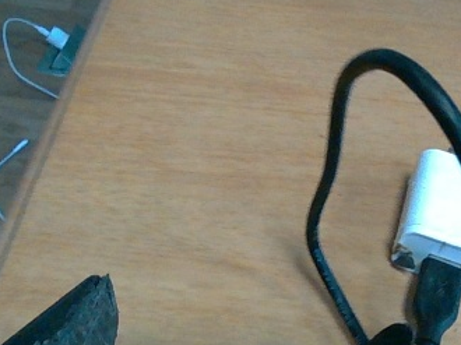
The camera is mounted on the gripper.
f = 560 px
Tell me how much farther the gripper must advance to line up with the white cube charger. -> 0.082 meters
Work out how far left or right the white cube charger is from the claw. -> Right: 0.046 meters
